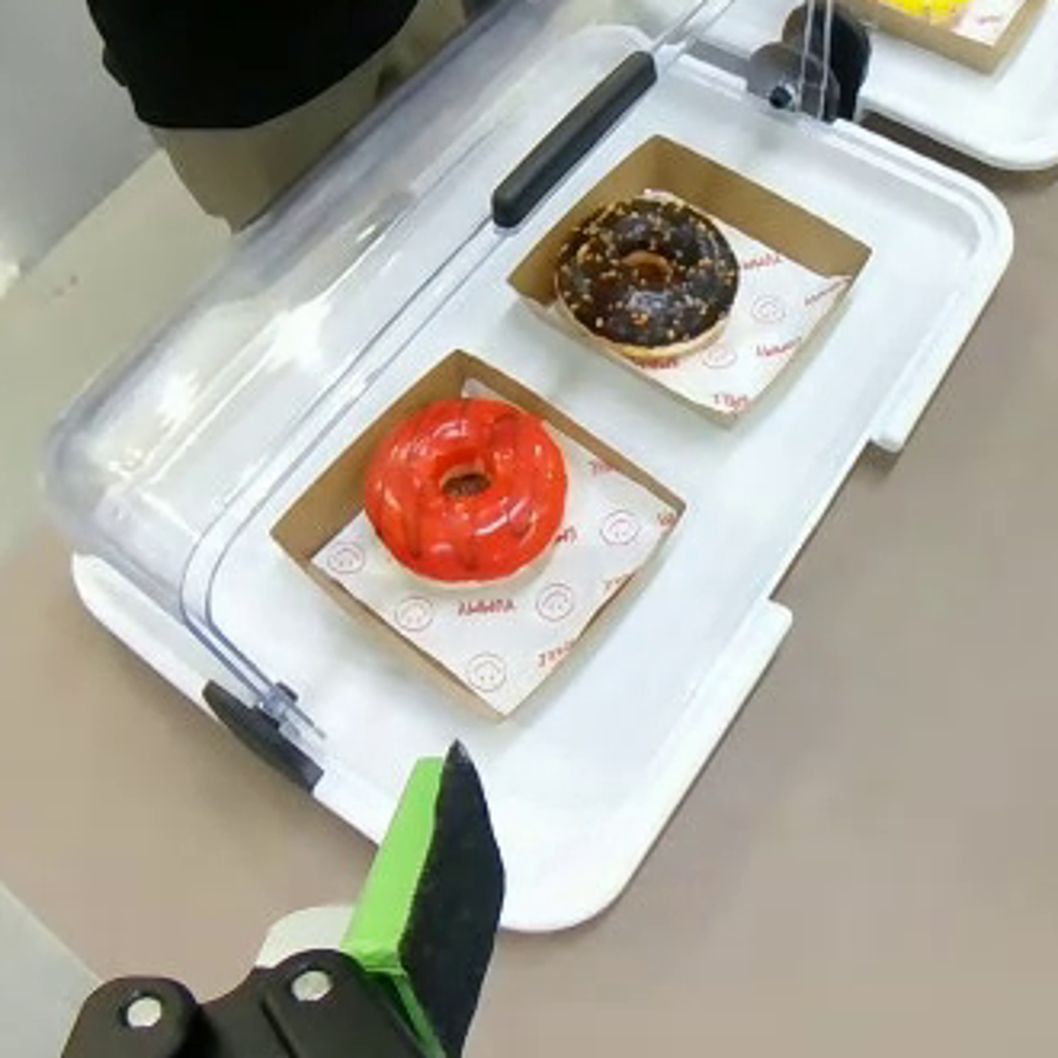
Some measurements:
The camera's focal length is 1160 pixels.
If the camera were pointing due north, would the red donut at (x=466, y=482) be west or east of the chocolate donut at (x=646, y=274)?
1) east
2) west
2)
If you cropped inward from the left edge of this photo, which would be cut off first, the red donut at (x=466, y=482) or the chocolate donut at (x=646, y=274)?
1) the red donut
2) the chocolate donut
1)
